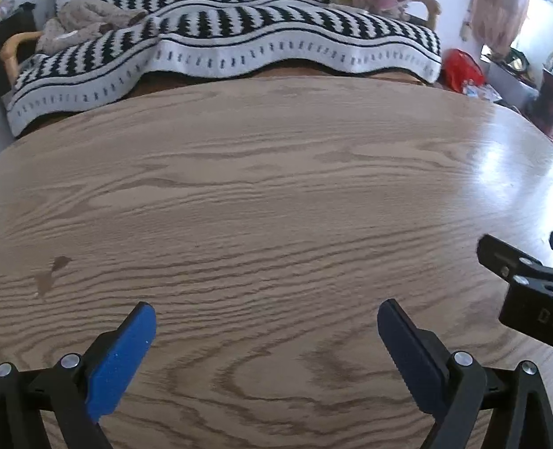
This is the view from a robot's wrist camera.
Measured in 3D, the distance from pixel 456,330 to pixel 325,293 is 96mm.
Along the camera's viewing axis, pixel 357,377 is 128mm out.
Measured from the camera, pixel 325,293 is 161mm away.
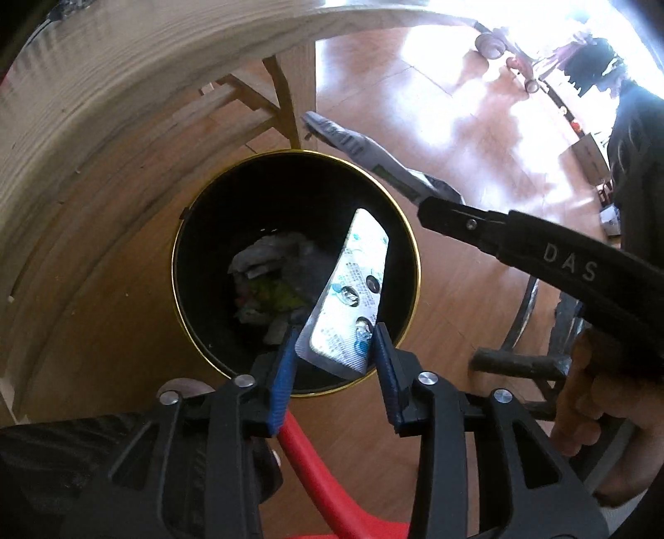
Measured in 3D, the distance from pixel 464,410 to pixel 168,227 is 578mm.
Along the camera's viewing axis, pixel 438,364 is 555mm out.
Measured from the camera, pixel 474,181 is 722mm away.
